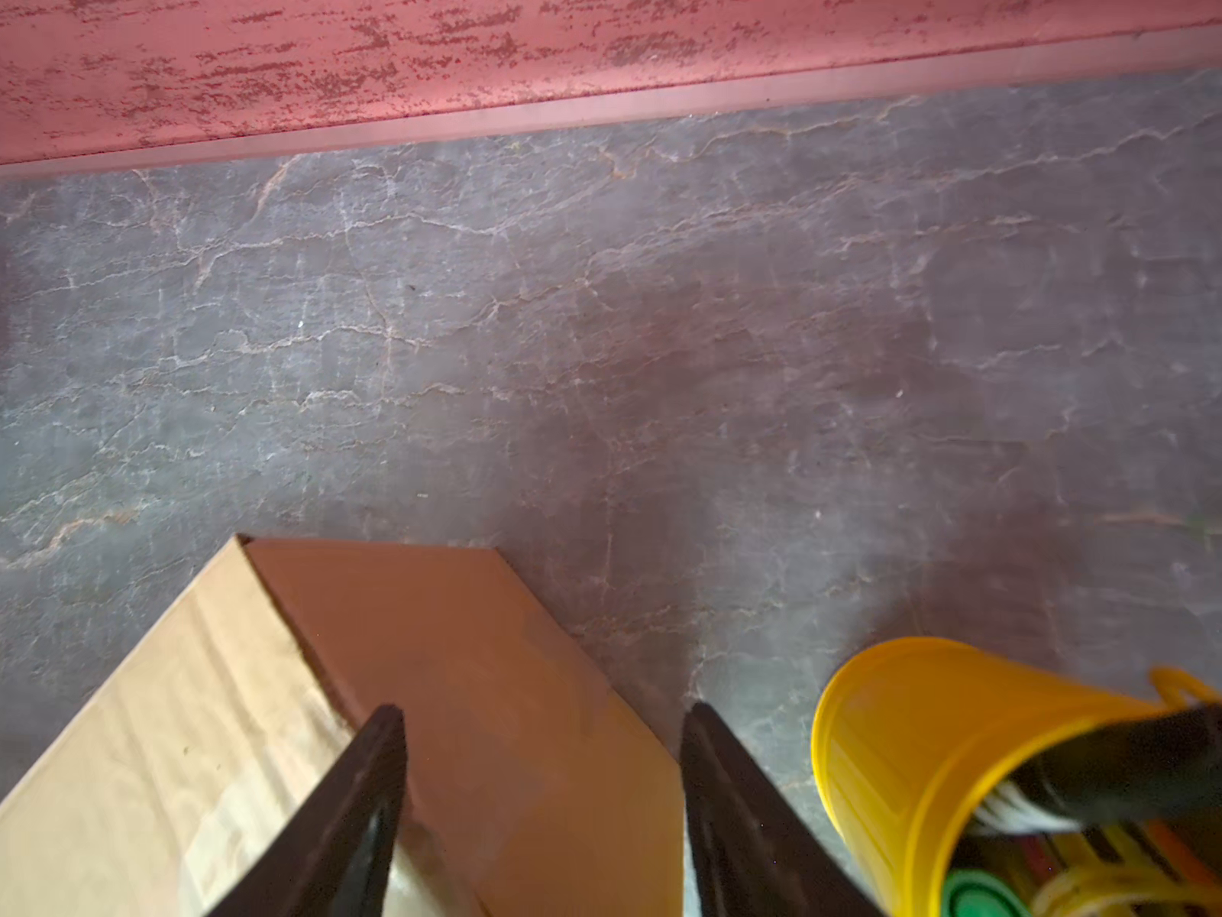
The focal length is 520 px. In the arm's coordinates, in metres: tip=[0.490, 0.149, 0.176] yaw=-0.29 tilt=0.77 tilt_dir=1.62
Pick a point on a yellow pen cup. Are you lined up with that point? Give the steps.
Yellow pen cup: pixel (922, 763)
Going straight down, the gripper lands at: (635, 644)
Error right in the picture ~ 0.083 m
Error up in the picture ~ -0.017 m
Picture right, in the arm's axes = (cos(yaw), sin(yaw)) = (cos(-0.29), sin(-0.29)) = (0.958, -0.286)
Picture up, in the arm's axes = (-sin(yaw), cos(yaw)) = (0.286, 0.958)
Move = error right * picture right + error up * picture up = 0.083 * (0.958, -0.286) + (-0.017) * (0.286, 0.958) = (0.075, -0.040) m
Goal = tip + move = (0.490, 0.149) + (0.075, -0.040) = (0.565, 0.109) m
Length of the move = sqrt(0.075**2 + (-0.040)**2) = 0.085 m
Lined up (within 0.02 m)? 0.085 >= 0.02, so no
